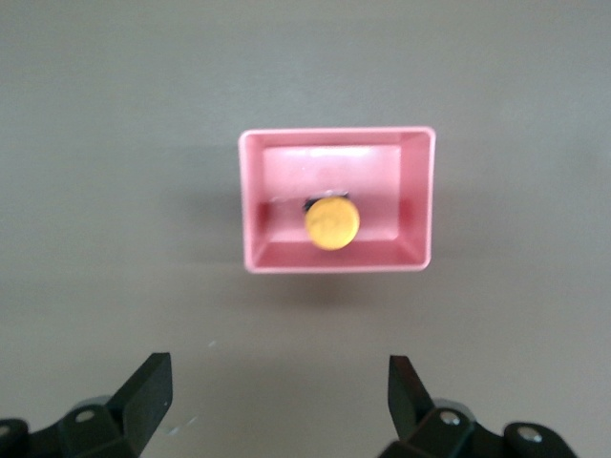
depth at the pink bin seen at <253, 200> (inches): 11.9
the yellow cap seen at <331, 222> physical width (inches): 1.6
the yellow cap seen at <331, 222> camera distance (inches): 10.8
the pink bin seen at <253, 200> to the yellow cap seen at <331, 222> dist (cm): 7.0
